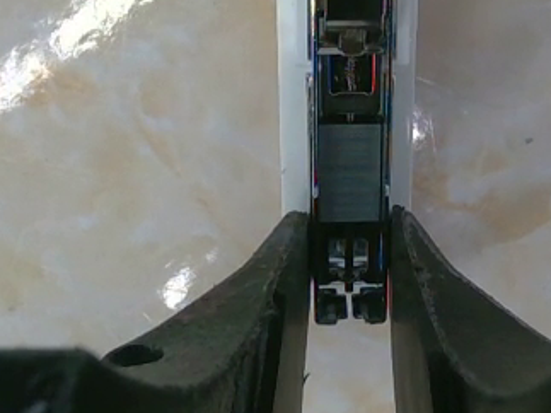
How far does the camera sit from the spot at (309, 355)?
0.179m
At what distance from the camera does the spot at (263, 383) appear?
0.077m
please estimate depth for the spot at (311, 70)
0.124m
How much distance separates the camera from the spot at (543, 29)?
0.144m
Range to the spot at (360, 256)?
0.139m
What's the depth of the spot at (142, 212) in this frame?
0.165m
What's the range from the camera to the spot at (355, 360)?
0.179m
